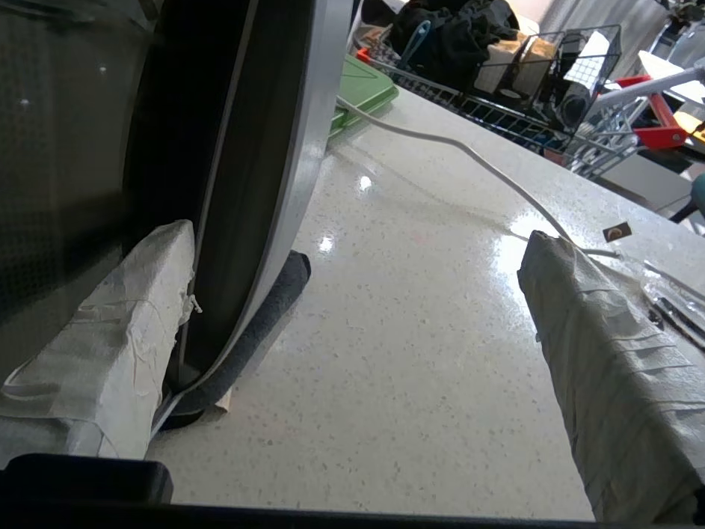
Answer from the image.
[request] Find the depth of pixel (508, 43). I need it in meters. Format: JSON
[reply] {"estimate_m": 1.128}
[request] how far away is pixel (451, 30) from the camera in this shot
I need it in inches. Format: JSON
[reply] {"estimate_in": 43.1}
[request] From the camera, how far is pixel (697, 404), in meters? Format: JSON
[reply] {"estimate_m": 0.082}
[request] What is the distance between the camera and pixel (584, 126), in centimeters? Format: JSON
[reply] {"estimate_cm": 114.9}
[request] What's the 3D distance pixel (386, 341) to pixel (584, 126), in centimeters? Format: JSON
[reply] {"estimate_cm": 100.0}
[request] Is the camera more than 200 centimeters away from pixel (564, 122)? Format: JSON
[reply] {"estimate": false}
